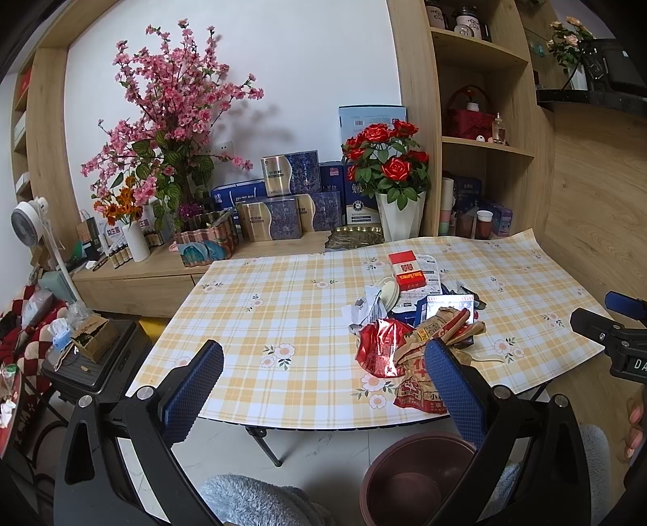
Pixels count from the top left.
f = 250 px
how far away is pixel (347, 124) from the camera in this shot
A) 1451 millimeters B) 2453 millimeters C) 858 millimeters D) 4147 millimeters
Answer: C) 858 millimeters
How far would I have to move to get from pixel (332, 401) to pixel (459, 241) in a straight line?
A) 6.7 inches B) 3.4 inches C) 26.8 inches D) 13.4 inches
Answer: C) 26.8 inches
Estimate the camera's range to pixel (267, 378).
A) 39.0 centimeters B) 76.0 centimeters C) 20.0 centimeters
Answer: A) 39.0 centimeters
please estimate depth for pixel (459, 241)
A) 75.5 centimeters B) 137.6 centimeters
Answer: A) 75.5 centimeters
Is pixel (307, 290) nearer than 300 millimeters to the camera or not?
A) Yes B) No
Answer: B) No
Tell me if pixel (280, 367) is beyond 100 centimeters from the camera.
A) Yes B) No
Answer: B) No
